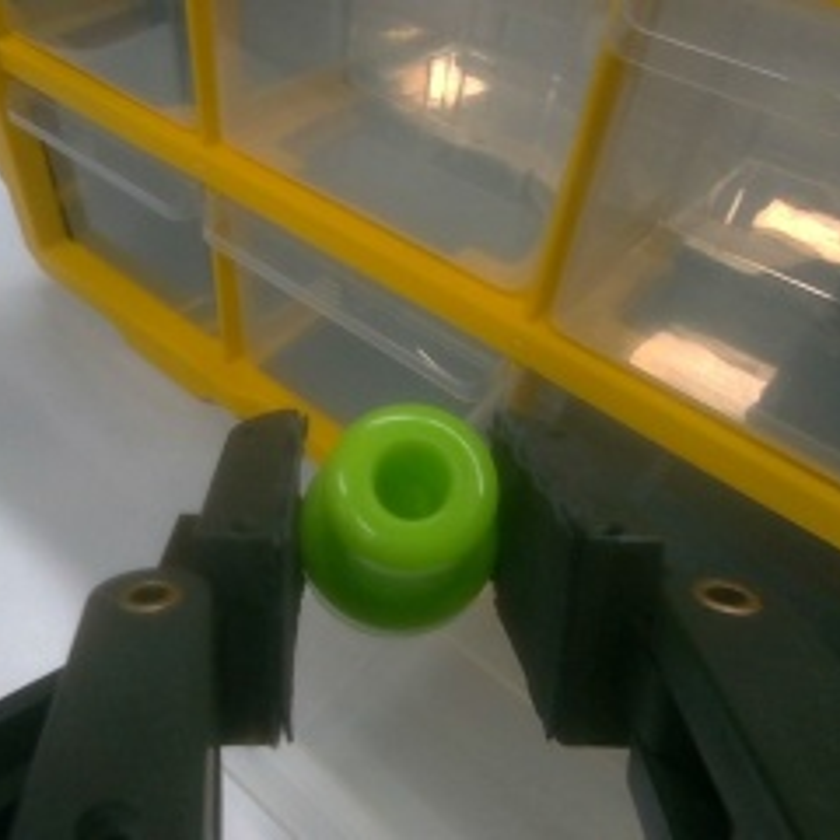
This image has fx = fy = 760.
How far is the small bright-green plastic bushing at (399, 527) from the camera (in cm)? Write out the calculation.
Physical span: about 2.5 cm
Edge pixels: (399, 407), (399, 628)
Apparent span = 628 - 407 = 221 px
Distance from the camera = focal length * physical span / apparent span = 760 * 2.5 / 221 = 8.6 cm
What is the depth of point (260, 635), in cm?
7.3
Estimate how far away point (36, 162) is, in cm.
33.1
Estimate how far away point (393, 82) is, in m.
0.187
